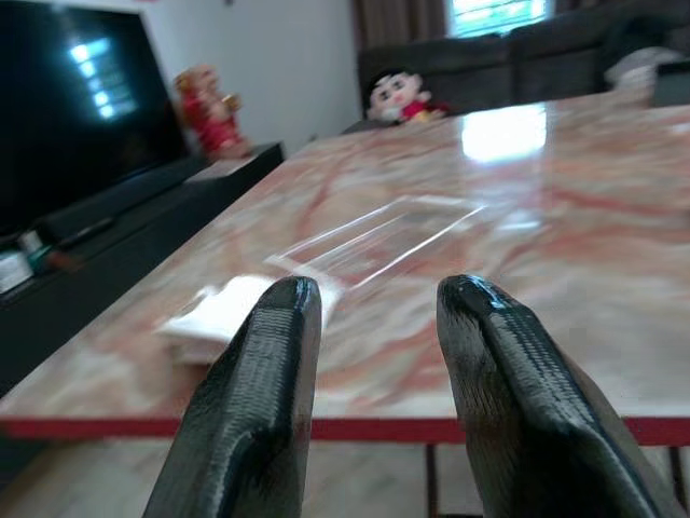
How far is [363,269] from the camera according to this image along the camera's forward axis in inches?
14.46

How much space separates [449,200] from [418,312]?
209 millimetres

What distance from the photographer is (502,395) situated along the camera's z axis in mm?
63

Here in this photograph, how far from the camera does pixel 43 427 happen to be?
28.0 centimetres

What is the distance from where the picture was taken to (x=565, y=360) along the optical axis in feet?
0.21

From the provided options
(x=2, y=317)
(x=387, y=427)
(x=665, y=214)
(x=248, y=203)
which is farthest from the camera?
(x=2, y=317)

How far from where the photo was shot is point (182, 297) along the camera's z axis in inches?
15.53

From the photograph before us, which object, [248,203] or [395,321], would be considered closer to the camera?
[395,321]

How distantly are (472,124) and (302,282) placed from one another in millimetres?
844

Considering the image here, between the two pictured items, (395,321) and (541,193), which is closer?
(395,321)

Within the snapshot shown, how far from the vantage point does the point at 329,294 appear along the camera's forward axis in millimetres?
327

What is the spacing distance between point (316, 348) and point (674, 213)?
1.254 feet

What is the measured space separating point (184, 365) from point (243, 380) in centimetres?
25.8

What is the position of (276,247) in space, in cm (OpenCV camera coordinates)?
(-7.4, -1.1, 45.5)

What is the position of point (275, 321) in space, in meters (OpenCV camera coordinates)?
(-0.012, 0.010, 0.072)

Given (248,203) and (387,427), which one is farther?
(248,203)

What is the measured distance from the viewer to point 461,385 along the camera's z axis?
0.284 ft

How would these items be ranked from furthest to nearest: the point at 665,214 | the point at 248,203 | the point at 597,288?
the point at 248,203 → the point at 665,214 → the point at 597,288

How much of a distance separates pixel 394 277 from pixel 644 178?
28.6 cm

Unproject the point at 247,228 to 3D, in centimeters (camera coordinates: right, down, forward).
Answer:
(-12.4, -3.7, 54.1)

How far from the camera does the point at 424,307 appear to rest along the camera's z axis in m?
0.30

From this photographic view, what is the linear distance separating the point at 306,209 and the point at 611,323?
0.38 m

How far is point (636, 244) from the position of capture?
319 millimetres
